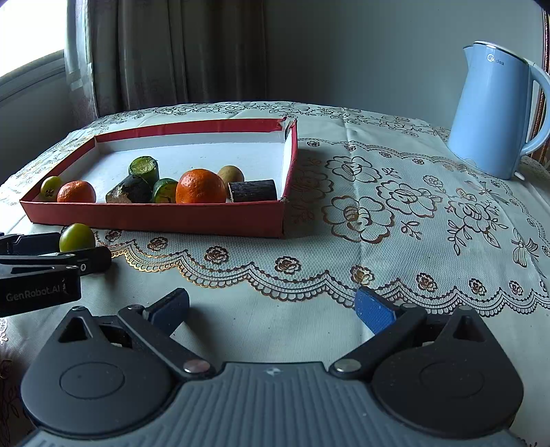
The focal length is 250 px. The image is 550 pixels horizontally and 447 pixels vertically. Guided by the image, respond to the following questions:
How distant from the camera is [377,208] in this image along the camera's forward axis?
226mm

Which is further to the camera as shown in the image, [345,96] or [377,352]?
[345,96]

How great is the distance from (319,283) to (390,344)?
10.1 centimetres

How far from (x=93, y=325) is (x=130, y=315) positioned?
15 millimetres

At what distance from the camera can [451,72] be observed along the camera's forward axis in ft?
2.094

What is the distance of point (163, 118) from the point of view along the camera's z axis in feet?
1.530

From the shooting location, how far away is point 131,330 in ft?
0.226

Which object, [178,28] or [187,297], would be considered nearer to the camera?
[187,297]

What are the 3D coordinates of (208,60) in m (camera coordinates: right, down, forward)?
(-0.252, -0.667, 0.839)

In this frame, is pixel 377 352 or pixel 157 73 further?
pixel 157 73

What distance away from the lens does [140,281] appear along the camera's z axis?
0.164 m

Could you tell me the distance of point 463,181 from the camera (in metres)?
0.283

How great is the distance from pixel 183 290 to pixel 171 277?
0.042 m

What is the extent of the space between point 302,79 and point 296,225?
1098mm

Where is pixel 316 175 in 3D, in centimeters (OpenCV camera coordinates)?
(4.8, -5.8, 27.3)

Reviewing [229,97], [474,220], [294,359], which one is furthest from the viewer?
[229,97]

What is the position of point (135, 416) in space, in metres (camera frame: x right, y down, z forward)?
(-0.027, 0.037, 0.035)

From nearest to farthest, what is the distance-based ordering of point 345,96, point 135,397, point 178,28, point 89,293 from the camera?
point 135,397 < point 89,293 < point 178,28 < point 345,96

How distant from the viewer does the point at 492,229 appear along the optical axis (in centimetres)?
20.3

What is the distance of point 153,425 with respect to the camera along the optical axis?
0.113 ft

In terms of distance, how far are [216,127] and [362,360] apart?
331 mm

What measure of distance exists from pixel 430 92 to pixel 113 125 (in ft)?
3.420

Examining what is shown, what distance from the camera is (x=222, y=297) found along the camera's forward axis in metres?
0.157
